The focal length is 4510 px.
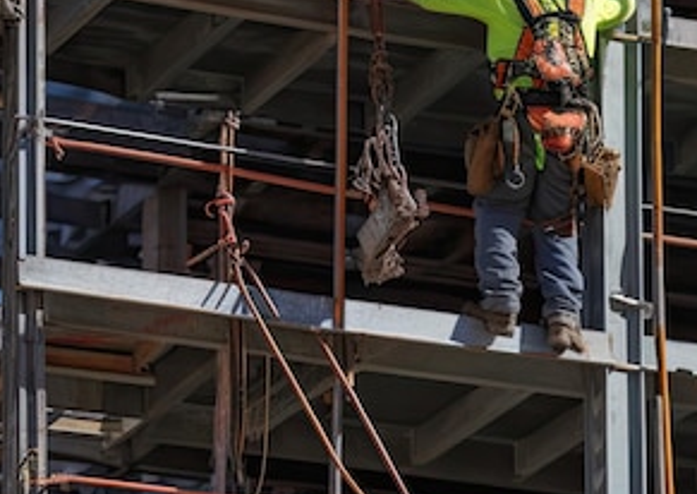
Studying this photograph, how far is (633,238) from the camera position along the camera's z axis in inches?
960

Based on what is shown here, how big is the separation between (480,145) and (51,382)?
118 inches

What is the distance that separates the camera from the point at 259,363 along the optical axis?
79.9 feet

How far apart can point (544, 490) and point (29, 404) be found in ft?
17.1

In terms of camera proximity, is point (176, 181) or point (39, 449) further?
point (176, 181)

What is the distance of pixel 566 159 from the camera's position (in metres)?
23.7

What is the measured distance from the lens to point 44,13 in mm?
23772

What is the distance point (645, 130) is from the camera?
2569 cm

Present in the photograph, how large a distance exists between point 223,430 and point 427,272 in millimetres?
5961

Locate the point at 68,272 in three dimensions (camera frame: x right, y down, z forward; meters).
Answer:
(-1.44, 0.13, 23.12)

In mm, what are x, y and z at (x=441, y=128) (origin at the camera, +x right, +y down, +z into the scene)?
(557, -707, 26928)

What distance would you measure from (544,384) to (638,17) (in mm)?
2073

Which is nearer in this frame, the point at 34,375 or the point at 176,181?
the point at 34,375

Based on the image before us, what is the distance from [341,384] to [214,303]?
2.62ft

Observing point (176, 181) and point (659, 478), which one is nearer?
point (659, 478)

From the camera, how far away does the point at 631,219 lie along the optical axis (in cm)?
2441

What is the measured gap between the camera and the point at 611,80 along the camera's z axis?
80.2 feet

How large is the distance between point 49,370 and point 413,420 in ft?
8.15

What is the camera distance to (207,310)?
23270mm

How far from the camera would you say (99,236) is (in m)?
30.0

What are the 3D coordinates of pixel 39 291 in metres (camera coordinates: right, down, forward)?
(-1.58, 0.23, 23.07)
